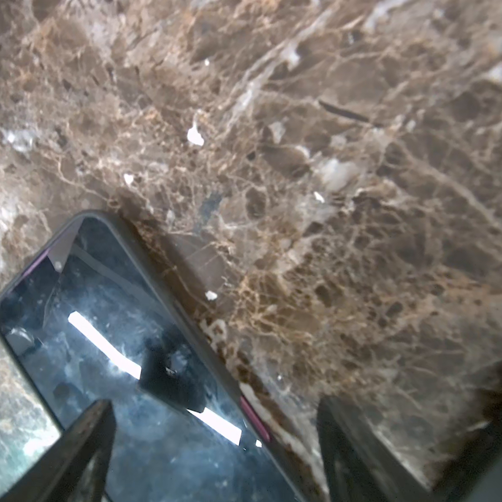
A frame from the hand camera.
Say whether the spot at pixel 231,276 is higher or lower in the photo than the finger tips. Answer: Higher
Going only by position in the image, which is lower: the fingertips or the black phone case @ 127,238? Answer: The fingertips
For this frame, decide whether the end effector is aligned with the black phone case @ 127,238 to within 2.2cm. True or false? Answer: False
